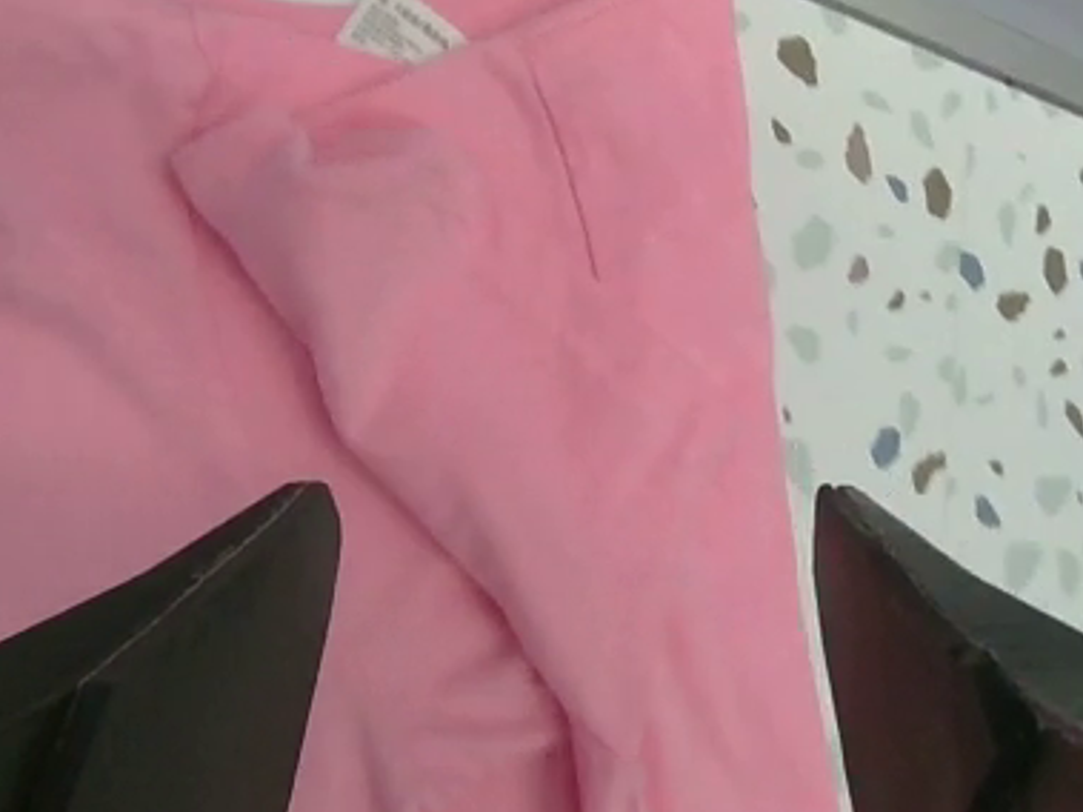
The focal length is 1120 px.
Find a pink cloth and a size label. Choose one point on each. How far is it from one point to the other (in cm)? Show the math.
Pink cloth: at (130, 184), depth ≈ 27.0 cm
Size label: at (390, 24), depth ≈ 31.0 cm
Difference in the image plane ≈ 7.4 cm
Depth difference = 31.0 - 27.0 = 4.0 cm
Straight-line distance = √(difference in the image plane² + depth difference²) = √(7.4² + 4.0²) = 8.4 cm
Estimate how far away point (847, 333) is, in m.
0.389
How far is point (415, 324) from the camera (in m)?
0.305
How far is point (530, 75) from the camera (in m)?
0.329
